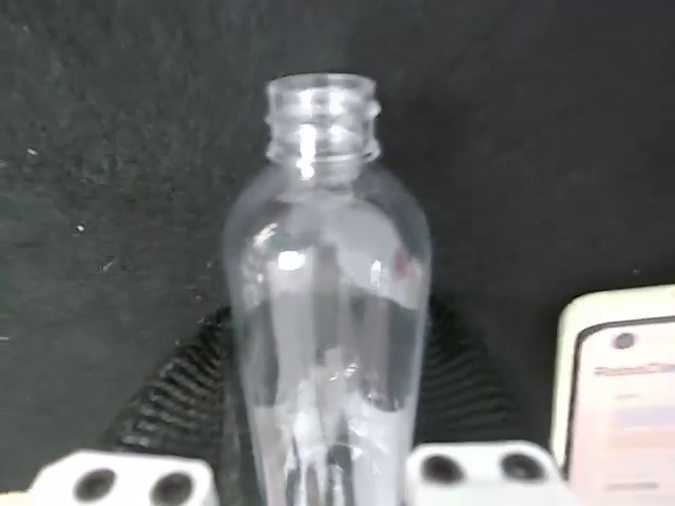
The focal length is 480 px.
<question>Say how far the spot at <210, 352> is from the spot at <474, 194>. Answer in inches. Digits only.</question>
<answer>3</answer>
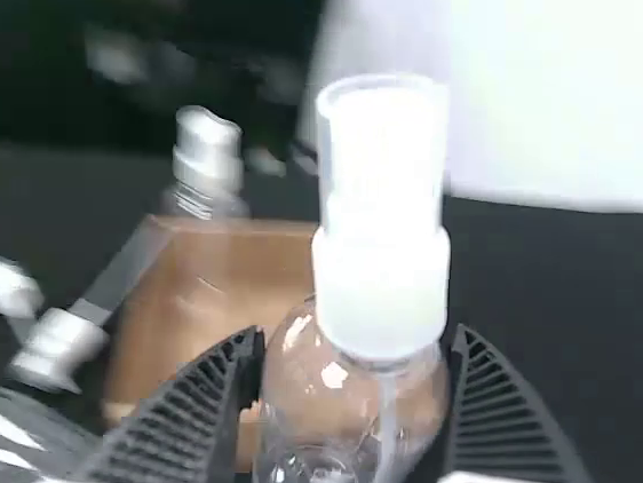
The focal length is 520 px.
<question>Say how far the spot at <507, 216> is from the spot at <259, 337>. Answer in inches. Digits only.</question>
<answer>16</answer>
